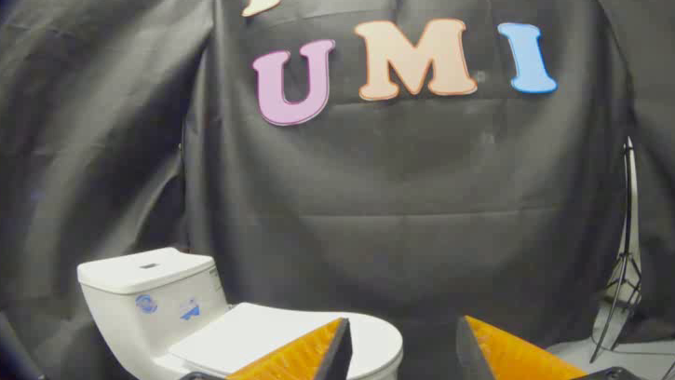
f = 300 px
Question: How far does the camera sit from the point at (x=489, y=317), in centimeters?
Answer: 73.8

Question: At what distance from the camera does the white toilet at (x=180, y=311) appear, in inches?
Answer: 21.5

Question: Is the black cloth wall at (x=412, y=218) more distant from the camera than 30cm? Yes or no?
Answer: Yes.

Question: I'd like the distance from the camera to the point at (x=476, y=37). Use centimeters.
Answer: 71.6

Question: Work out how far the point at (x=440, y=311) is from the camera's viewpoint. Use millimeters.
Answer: 771

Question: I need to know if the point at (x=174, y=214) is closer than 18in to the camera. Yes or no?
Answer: No.

